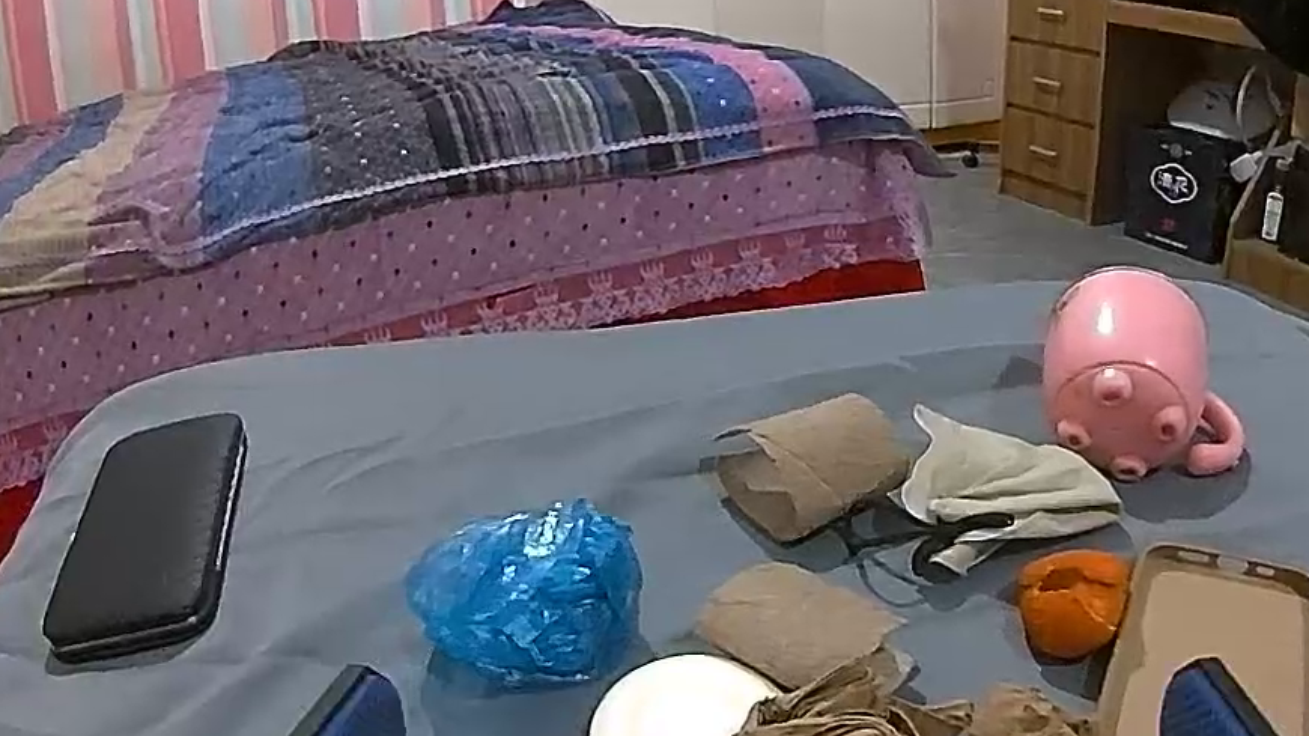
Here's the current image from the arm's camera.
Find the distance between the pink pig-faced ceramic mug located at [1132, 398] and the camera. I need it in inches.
14.2 inches
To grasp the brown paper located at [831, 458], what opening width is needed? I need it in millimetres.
44 millimetres
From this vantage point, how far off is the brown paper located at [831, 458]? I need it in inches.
13.8 inches
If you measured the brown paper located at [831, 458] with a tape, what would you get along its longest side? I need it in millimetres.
68 millimetres
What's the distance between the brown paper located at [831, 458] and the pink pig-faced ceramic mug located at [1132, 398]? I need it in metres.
0.127 metres
